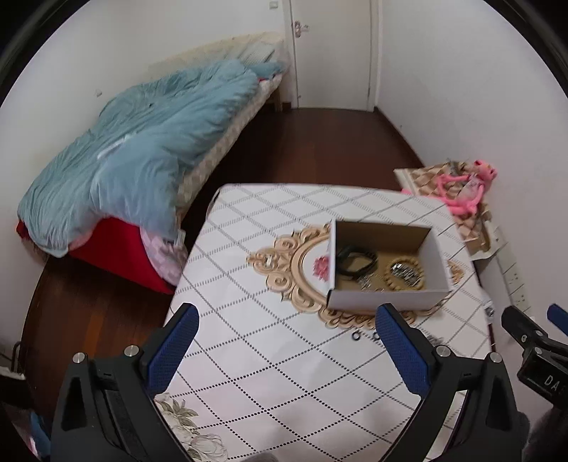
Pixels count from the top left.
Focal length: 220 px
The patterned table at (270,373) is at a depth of 26 centimeters.
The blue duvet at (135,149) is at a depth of 40 centimeters.
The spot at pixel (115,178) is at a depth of 37 centimeters.
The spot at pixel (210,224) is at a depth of 44 centimeters.
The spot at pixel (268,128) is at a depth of 179 centimeters.
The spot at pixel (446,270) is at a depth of 25 centimeters.
